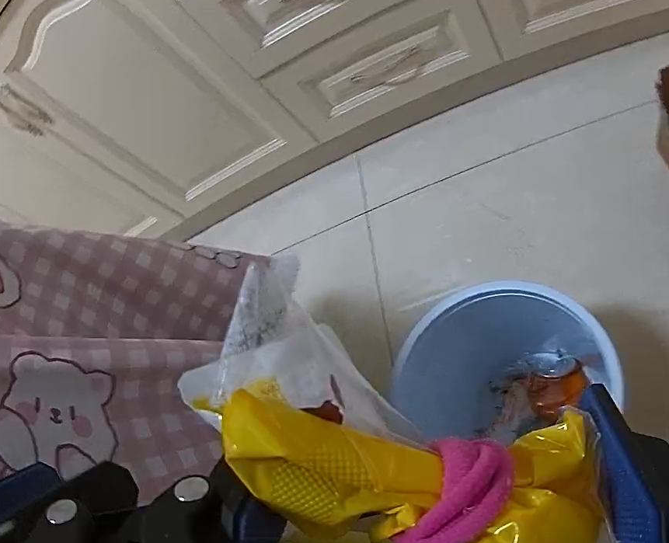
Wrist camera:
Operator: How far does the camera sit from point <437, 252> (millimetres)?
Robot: 840 millimetres
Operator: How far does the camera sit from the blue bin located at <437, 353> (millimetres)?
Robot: 554 millimetres
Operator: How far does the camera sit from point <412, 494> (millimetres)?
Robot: 81 millimetres
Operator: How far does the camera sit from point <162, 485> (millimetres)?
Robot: 245 millimetres
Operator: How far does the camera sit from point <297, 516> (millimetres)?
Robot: 81 millimetres
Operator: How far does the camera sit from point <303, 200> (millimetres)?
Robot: 1066 millimetres
